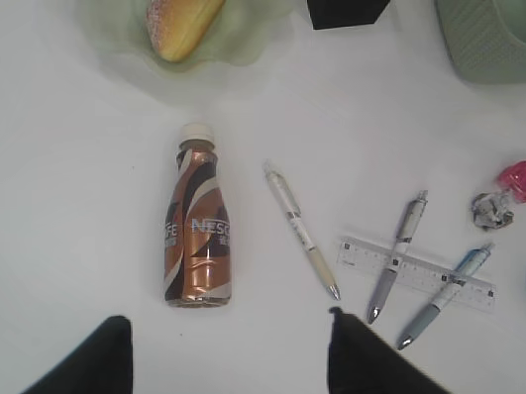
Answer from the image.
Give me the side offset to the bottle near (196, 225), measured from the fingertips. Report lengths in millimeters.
Centering the tool tip on the bottle near (196, 225) calls for a sideways translation of 26 millimeters left.
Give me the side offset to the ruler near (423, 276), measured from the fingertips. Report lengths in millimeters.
Centering the tool tip on the ruler near (423, 276) calls for a sideways translation of 191 millimeters right.
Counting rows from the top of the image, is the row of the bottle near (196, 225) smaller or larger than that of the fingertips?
The row number is smaller for the bottle near (196, 225).
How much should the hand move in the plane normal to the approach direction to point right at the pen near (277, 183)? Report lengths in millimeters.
In gripper coordinates, pointing the fingers straight at the pen near (277, 183) calls for a shift of 48 millimeters right and 62 millimeters down.
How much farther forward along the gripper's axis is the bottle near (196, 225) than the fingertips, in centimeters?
The axial distance from the jaws to the bottle near (196, 225) is 27.5 centimeters.
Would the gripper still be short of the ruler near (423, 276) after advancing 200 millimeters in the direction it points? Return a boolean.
True
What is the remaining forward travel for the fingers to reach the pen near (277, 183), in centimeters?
Along the gripper's pointing direction, the pen near (277, 183) lies ahead of the fingertips by 35.3 centimeters.
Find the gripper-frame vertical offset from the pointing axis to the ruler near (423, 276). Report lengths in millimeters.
The TCP, moving up or down in the gripper's own frame to center on the ruler near (423, 276), needs to go 149 millimeters down.
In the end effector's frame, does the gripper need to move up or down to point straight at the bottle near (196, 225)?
In the tool frame, the vertical direction toward the bottle near (196, 225) is down.
